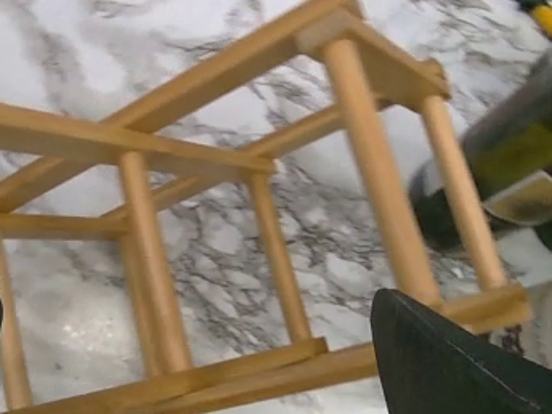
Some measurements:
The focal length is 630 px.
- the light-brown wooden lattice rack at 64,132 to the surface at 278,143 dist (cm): 14.4
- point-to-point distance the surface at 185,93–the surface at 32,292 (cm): 21.6
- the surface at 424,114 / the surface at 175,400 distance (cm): 18.0
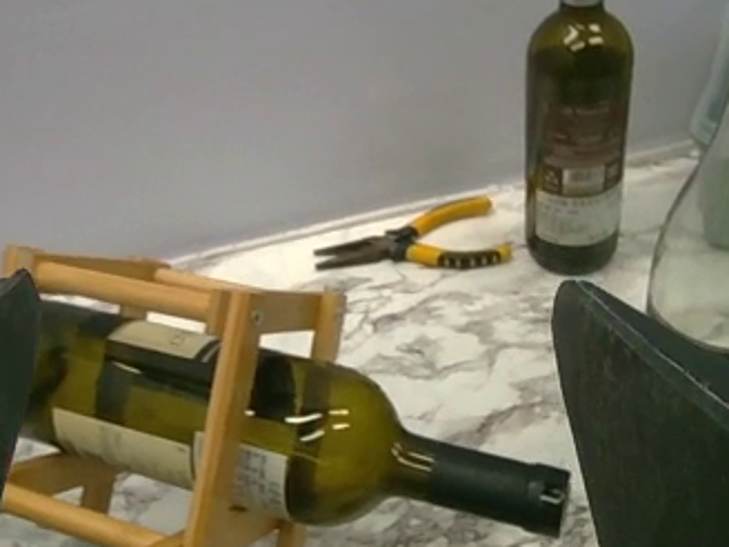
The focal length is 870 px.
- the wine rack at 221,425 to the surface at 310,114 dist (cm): 40.6
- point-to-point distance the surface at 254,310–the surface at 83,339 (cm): 11.4
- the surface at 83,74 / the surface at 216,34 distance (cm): 10.7
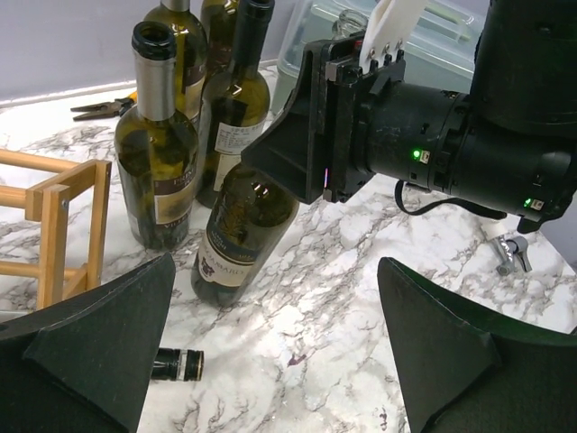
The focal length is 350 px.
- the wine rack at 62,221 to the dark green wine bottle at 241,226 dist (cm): 13.5
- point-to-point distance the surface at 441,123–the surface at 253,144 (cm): 13.6
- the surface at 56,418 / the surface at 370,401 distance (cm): 44.8
